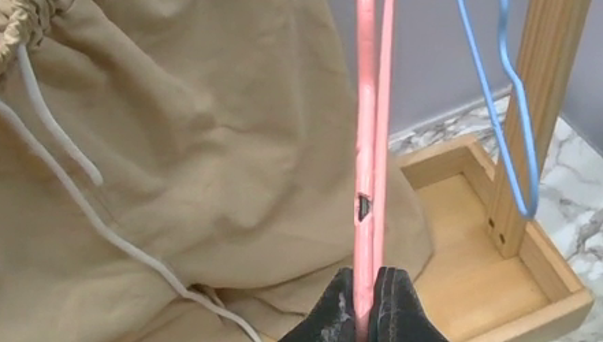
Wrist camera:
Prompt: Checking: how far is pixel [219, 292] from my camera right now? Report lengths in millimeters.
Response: 564 mm

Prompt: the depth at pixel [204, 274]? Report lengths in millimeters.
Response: 496 mm

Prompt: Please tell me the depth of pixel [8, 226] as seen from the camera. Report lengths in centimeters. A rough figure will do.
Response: 35 cm

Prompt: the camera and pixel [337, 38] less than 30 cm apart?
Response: Nope

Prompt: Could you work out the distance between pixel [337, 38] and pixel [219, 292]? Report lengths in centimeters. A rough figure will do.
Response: 25 cm

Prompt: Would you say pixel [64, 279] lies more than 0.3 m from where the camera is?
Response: Yep

